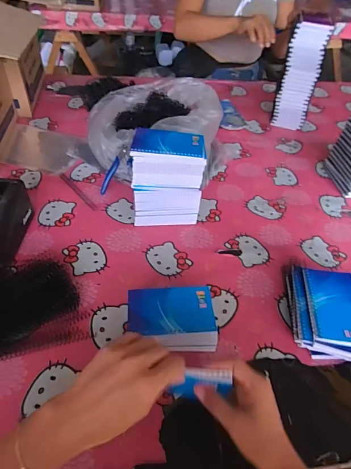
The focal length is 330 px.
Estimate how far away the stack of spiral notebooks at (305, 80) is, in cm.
94.3
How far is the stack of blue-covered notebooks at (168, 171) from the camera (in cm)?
66.5
